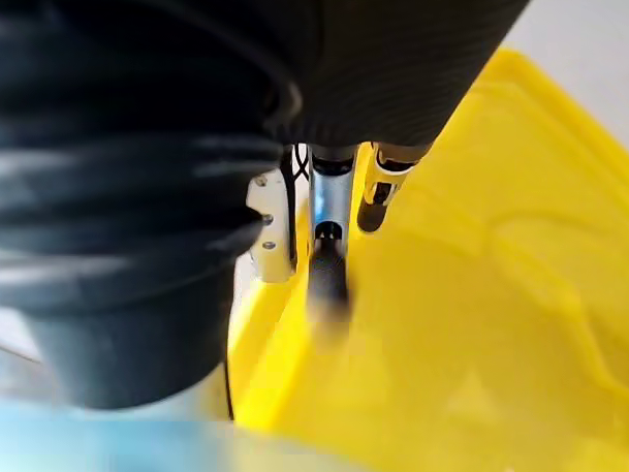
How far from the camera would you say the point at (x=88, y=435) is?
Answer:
Seen from the camera, the point at (x=88, y=435) lies at a depth of 6.5 cm.
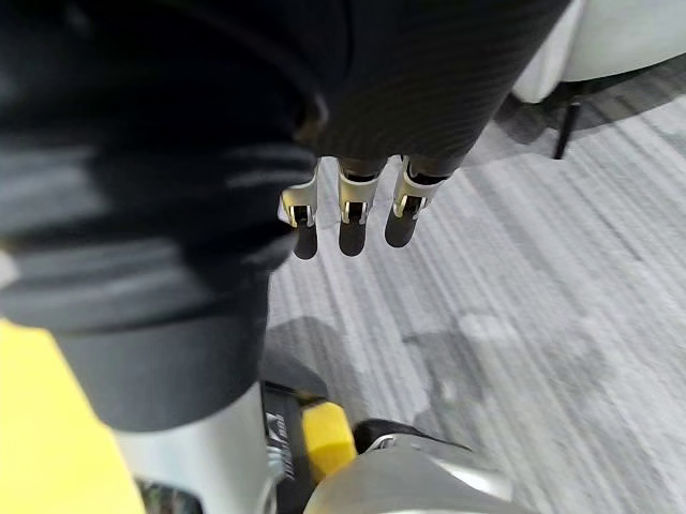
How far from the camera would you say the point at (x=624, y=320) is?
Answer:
Seen from the camera, the point at (x=624, y=320) lies at a depth of 48.3 cm.
